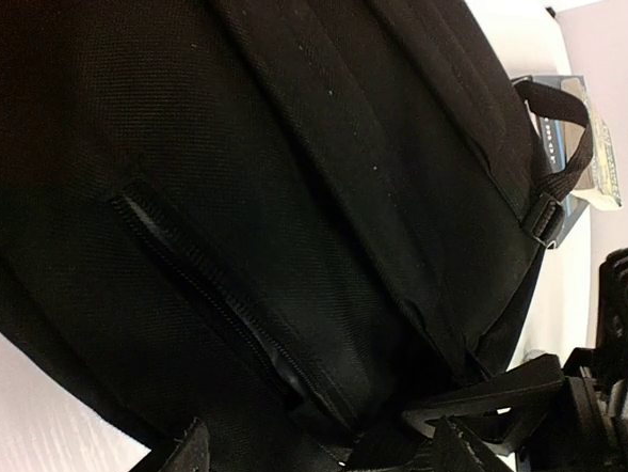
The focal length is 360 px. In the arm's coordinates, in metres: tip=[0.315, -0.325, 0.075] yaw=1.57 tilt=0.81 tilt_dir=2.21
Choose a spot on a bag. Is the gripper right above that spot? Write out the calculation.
Bag: at (278, 214)
Going straight down, the gripper lands at: (273, 402)
Error right in the image ≈ -0.001 m
Error up in the image ≈ 0.063 m
Image right, in the arm's axes = (cos(yaw), sin(yaw)) = (cos(1.57), sin(1.57)) = (0.001, 1.000)
Image up, in the arm's axes = (-sin(yaw), cos(yaw)) = (-1.000, 0.001)
Move = error right · image right + error up · image up = -0.001 · (0.001, 1.000) + 0.063 · (-1.000, 0.001) = (-0.063, -0.001) m
Target = tip + move = (0.315, -0.325) + (-0.063, -0.001) = (0.252, -0.326) m
Length of the move = √((-0.063)² + (-0.001)²) = 0.063 m
Lined up (within 0.02 m)? 0.063 ≥ 0.02, so no
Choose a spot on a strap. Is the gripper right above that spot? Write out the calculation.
Strap: at (549, 101)
Going straight down, the gripper lands at: (273, 402)
Error right in the image ≈ 0.198 m
Error up in the image ≈ 0.158 m
Image right, in the arm's axes = (cos(yaw), sin(yaw)) = (cos(1.57), sin(1.57)) = (0.001, 1.000)
Image up, in the arm's axes = (-sin(yaw), cos(yaw)) = (-1.000, 0.001)
Move = error right · image right + error up · image up = 0.198 · (0.001, 1.000) + 0.158 · (-1.000, 0.001) = (-0.158, 0.198) m
Target = tip + move = (0.315, -0.325) + (-0.158, 0.198) = (0.157, -0.127) m
Length of the move = √((-0.158)² + 0.198²) = 0.253 m
Lined up (within 0.02 m)? 0.253 ≥ 0.02, so no
